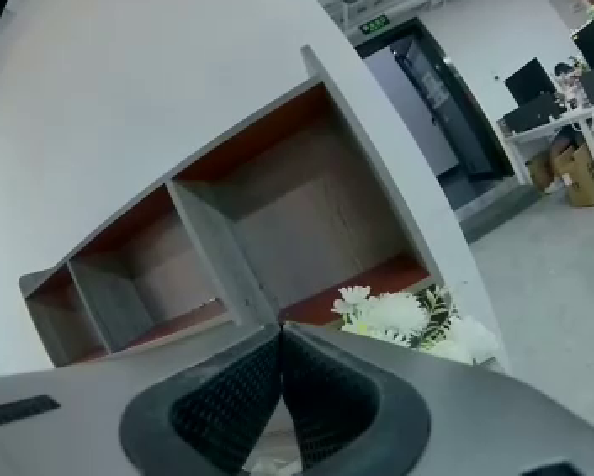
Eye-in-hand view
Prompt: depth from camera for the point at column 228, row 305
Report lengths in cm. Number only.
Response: 33.9

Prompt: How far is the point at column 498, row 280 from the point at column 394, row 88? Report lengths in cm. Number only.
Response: 287.3

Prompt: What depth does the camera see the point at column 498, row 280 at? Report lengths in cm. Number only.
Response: 181.2

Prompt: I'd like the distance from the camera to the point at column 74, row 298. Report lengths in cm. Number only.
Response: 58.0

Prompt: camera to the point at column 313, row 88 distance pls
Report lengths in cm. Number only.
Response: 27.7

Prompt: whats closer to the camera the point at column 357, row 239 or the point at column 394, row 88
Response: point at column 357, row 239

